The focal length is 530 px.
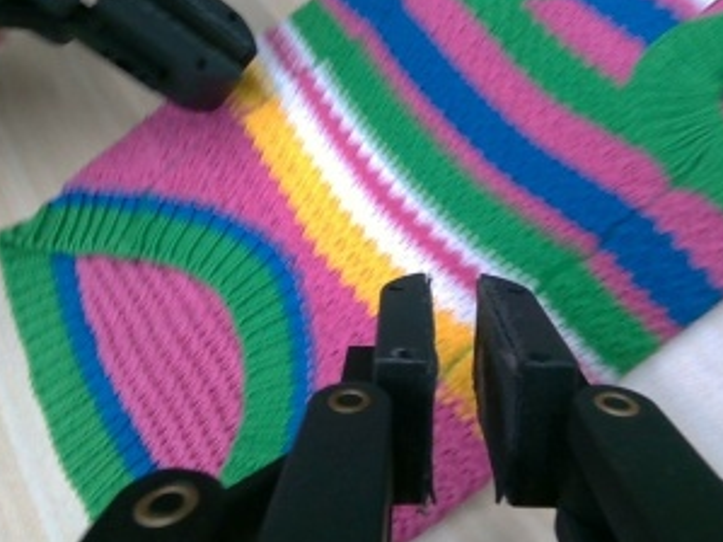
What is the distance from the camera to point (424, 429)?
74mm

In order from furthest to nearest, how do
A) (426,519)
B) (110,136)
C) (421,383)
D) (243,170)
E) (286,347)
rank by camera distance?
(110,136) → (243,170) → (286,347) → (426,519) → (421,383)

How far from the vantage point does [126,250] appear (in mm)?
178

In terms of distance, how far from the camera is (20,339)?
0.594 ft

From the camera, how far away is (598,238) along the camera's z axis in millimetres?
136

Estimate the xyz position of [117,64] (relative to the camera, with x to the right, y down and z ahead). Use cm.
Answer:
(-7.3, -6.2, 16.3)

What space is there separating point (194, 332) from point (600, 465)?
0.424 feet

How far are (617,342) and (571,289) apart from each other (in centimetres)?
1.8

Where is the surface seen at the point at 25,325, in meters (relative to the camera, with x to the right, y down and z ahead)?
(-0.111, 0.018, 0.182)

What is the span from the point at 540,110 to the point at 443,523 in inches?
4.63

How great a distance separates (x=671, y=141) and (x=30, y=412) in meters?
0.208

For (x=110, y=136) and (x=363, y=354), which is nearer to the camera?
(x=363, y=354)

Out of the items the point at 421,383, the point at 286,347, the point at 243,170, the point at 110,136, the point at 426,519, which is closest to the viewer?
the point at 421,383

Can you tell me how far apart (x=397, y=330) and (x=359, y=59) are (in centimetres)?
12.5

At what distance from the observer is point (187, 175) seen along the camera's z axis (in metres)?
0.180

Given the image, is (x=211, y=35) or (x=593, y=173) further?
(x=211, y=35)

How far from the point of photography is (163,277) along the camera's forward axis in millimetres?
171

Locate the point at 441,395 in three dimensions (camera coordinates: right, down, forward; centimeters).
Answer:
(1.8, 2.9, 12.0)

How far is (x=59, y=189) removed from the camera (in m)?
0.200

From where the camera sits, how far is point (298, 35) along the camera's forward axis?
189mm

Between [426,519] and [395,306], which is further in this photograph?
[426,519]

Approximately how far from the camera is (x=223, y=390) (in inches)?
5.99

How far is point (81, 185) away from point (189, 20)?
2.85 inches
